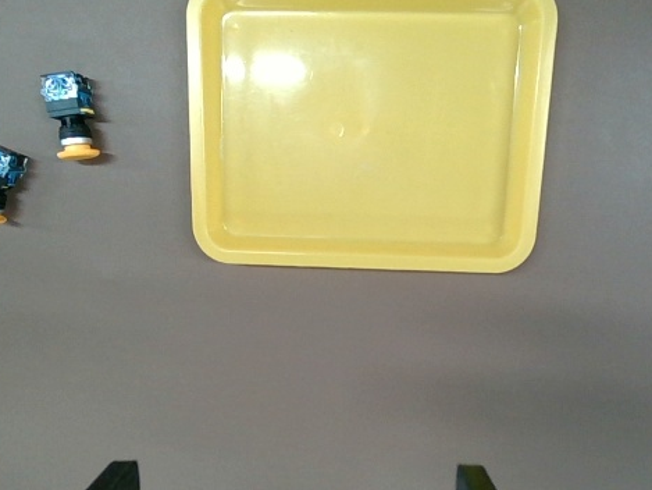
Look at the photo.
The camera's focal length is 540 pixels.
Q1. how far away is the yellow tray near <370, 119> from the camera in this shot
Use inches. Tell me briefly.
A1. 21.0 inches from the camera.

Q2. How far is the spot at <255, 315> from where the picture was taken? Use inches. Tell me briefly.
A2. 22.5 inches, roughly.

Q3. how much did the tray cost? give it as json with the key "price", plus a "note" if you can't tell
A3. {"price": null, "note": "can't tell the price from a photo"}

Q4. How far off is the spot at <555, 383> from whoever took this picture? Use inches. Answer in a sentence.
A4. I'd say 21.8 inches.

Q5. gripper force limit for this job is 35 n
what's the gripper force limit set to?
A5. the gripper force limit is 35 n.

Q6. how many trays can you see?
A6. just one

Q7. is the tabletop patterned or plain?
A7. plain, no pattern

